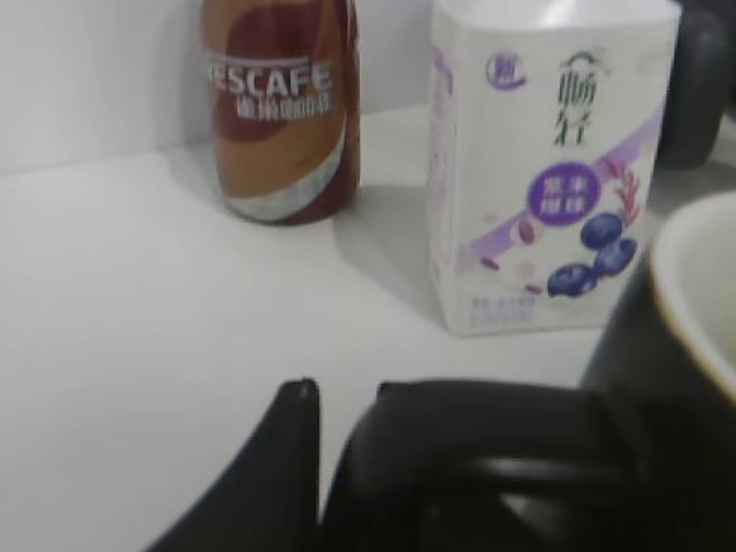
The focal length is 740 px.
Operator: Okay, how far behind the surface at 613,459 does the surface at 42,161 sit in centimetres?
Robot: Around 23.6 cm
Operator: Judging by depth only, is the surface at 80,169 nearer to the viewer than the surface at 316,103? Return a boolean.
Robot: False
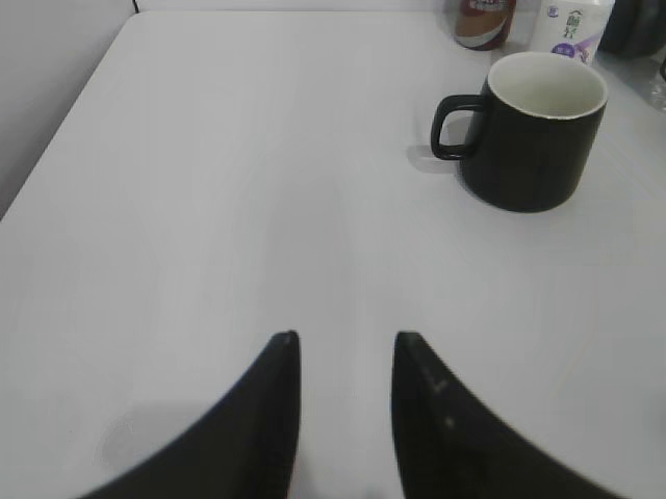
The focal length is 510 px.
Operator: Okay, how far behind the surface at 584,36 does the surface at 291,24 sit in centimetres?
Robot: Around 15.1 cm
Operator: Judging by depth only, is the surface at 55,121 nearer to the viewer than the surface at 561,254? Return a boolean.
Robot: False
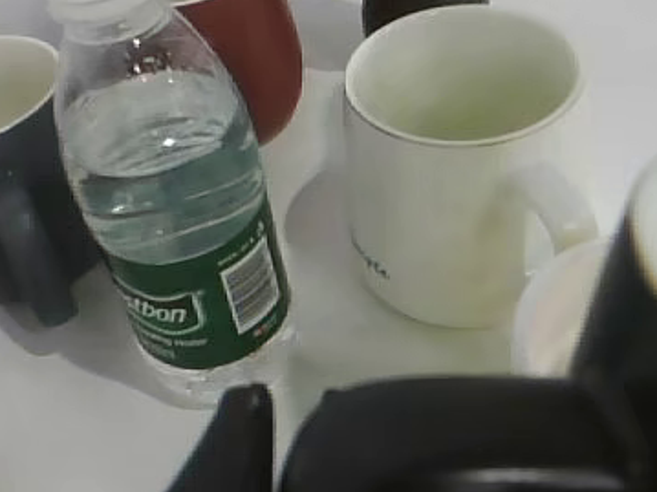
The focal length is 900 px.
Operator: Okay, how far behind the surface at 388,66 does the surface at 313,207 sit in centimetres?
Robot: Around 5.9 cm
Operator: Judging by depth only, is the surface at 19,456 nearer to the viewer than the surface at 372,463? Return a boolean.
Robot: False
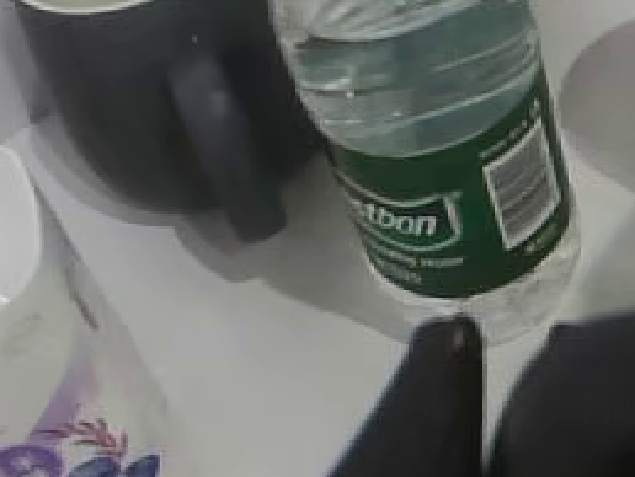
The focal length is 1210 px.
Operator: Judging by depth only, is the surface at 594,256 nearer to the viewer than the surface at 574,47? Return a boolean.
Robot: True
